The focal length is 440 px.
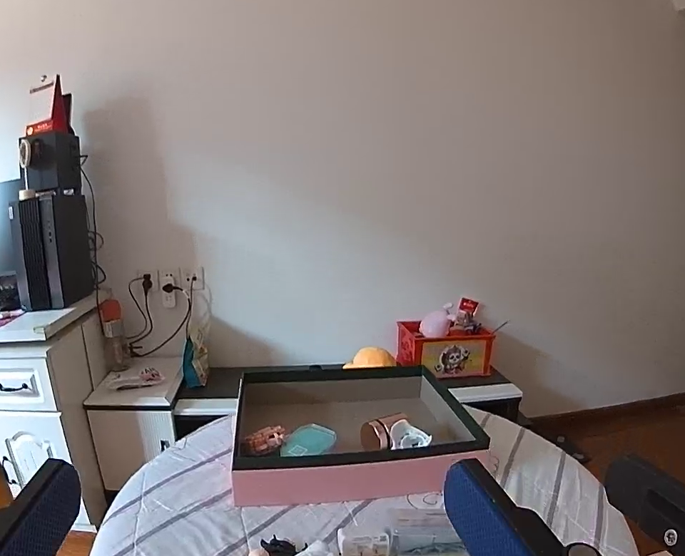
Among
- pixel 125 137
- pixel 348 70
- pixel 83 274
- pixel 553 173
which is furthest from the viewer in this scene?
pixel 553 173

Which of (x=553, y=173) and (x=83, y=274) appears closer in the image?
(x=83, y=274)

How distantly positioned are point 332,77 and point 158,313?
111.9cm

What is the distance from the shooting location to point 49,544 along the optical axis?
6.9cm

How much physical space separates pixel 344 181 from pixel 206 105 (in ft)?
1.93

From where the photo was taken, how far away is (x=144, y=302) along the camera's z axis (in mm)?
1522

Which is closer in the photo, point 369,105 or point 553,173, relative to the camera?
point 369,105

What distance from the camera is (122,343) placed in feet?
4.73

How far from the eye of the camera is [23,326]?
0.99 metres

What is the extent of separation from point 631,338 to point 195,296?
2161mm

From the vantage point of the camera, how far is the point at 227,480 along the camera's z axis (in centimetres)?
44.7

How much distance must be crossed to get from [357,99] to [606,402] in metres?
1.93

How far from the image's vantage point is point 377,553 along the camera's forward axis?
31.3cm

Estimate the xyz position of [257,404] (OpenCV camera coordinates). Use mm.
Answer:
(-123, 187, 623)

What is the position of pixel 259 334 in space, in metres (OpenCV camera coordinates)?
(-0.314, 0.214, 1.633)

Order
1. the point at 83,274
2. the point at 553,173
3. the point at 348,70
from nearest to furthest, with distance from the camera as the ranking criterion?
the point at 83,274, the point at 348,70, the point at 553,173

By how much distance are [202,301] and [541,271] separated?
1433 mm

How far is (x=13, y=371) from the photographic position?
96.4 cm

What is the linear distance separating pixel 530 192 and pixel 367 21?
0.96 m

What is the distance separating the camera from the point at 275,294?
1.62 metres

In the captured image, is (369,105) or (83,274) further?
(369,105)

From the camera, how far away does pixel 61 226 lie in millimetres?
1175

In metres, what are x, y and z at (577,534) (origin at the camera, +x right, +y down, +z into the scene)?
(0.256, 0.243, 0.347)
